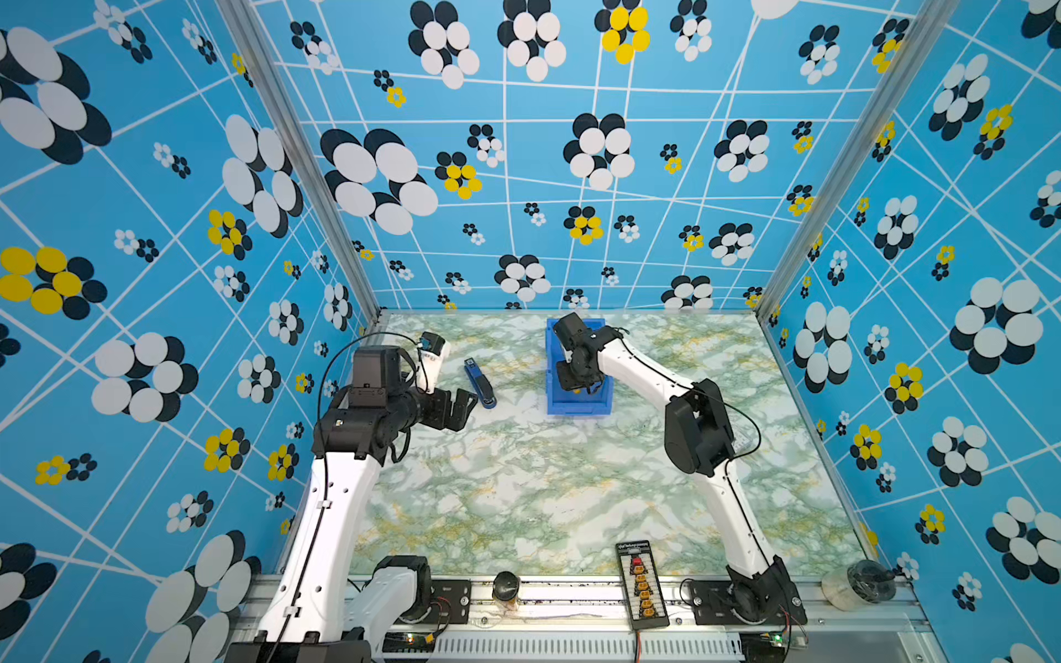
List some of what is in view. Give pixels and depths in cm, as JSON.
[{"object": "aluminium front rail", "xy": [519, 621], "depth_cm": 73.8}, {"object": "black round knob", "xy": [506, 585], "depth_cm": 67.5}, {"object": "clear tape roll", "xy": [857, 584], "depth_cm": 67.4}]
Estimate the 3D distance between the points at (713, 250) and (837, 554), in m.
0.74
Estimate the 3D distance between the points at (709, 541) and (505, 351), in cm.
65.9
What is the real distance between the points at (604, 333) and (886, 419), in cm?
59.8
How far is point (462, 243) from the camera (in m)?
1.09
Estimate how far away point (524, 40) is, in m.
0.76
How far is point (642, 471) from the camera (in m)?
0.91
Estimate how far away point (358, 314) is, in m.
1.20
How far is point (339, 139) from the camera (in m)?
0.88
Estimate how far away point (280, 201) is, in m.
0.85
